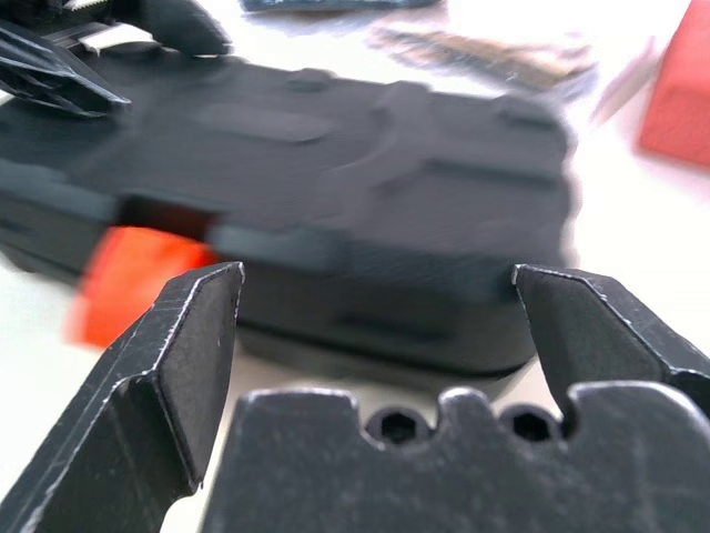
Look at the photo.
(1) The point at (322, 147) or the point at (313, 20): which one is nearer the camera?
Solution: point at (322, 147)
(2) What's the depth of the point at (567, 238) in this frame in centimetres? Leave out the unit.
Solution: 13.3
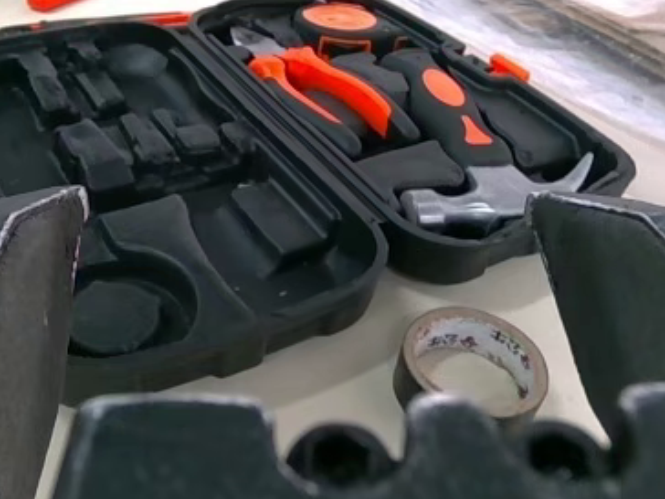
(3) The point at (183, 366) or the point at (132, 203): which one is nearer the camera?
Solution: point at (183, 366)
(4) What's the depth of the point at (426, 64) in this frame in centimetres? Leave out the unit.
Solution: 40.9
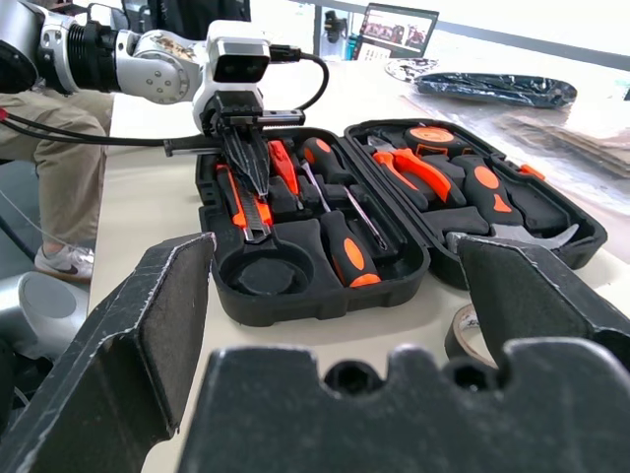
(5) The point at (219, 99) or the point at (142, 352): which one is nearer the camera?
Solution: point at (142, 352)
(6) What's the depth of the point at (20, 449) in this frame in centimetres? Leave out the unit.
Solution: 4.7
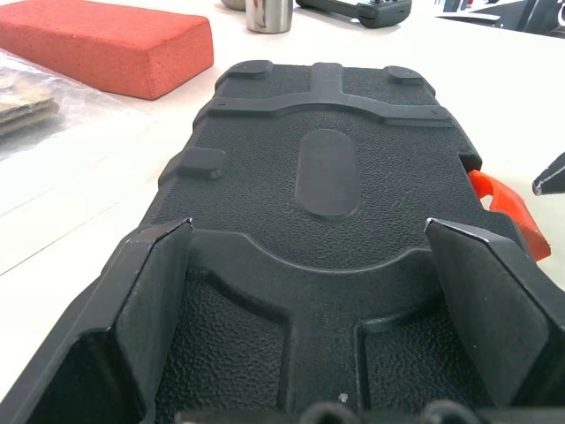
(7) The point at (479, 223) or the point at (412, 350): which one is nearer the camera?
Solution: point at (412, 350)
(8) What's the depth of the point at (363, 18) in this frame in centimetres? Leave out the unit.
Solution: 51.8
